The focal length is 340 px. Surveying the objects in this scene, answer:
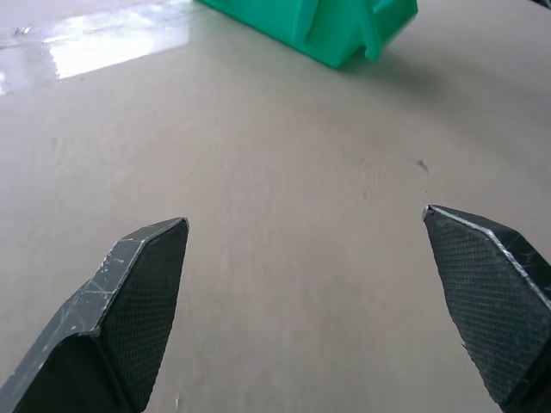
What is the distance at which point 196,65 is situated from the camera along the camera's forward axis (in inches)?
8.70

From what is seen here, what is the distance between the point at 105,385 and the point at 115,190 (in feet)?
0.328

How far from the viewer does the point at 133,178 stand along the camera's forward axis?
151 mm

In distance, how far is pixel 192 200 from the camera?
149mm

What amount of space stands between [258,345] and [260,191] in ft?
0.237

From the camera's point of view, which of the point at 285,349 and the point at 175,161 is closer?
the point at 285,349

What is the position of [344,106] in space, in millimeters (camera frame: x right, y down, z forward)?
(46, -68, 226)

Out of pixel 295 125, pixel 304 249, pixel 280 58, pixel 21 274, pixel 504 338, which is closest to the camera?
pixel 504 338

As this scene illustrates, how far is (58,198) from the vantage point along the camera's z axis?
13.6 centimetres

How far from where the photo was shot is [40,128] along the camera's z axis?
159 mm

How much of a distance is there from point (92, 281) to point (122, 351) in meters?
0.014

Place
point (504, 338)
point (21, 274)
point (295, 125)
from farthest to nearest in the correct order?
point (295, 125) → point (21, 274) → point (504, 338)

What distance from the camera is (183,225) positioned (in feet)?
0.311

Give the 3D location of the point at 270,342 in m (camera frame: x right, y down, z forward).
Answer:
(-0.002, 0.046, 0.116)

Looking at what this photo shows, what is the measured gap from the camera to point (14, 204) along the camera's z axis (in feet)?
0.429

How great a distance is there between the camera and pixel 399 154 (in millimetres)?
204

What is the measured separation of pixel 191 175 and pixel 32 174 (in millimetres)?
66

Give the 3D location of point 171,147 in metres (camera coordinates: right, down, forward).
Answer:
(-0.051, -0.030, 0.168)

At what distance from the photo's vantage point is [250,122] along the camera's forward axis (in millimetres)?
194

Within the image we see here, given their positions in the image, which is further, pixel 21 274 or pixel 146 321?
pixel 21 274

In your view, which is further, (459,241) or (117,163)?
(117,163)

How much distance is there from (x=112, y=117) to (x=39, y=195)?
0.059 metres
